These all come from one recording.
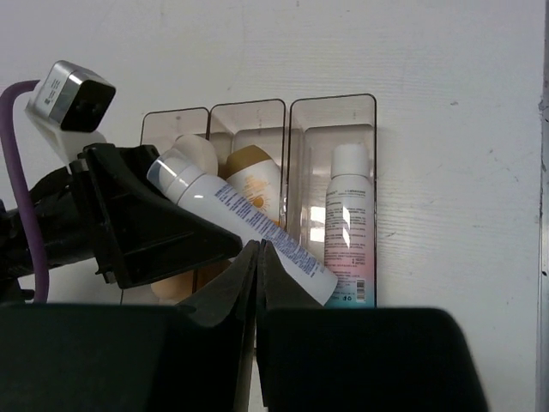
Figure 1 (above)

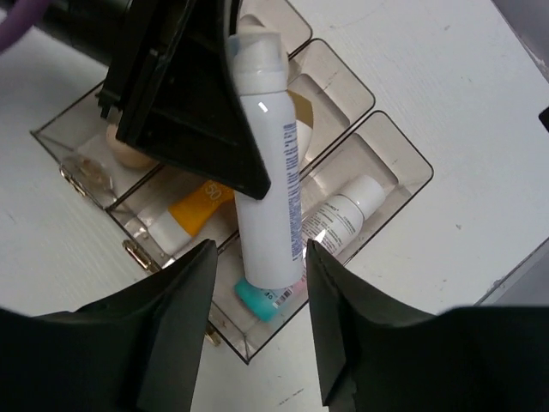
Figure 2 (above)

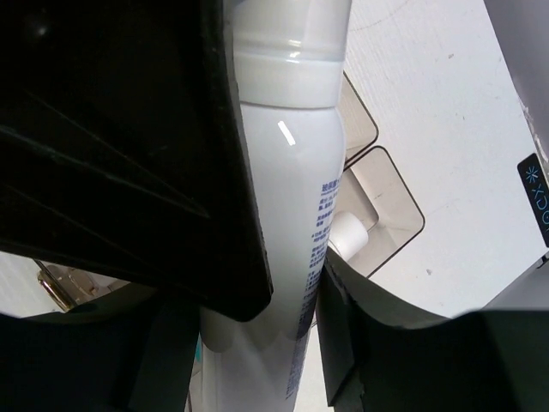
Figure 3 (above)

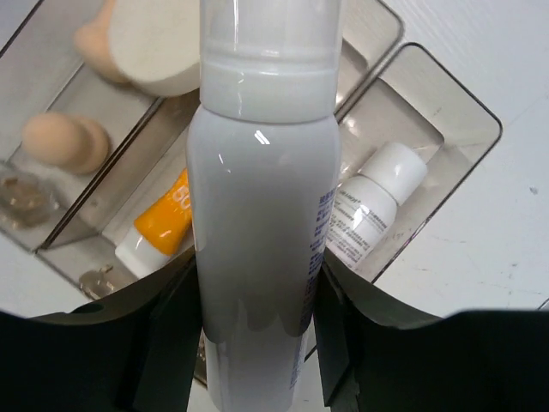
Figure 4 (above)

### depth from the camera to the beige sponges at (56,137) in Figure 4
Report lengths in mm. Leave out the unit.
192

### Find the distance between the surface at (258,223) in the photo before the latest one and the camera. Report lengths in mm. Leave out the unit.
82

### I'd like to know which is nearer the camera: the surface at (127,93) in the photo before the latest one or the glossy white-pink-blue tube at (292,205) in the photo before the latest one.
surface at (127,93) in the photo before the latest one

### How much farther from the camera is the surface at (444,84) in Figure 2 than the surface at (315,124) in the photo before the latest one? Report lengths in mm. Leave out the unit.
283

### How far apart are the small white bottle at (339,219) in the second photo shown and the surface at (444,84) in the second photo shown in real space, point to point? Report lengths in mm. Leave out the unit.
208

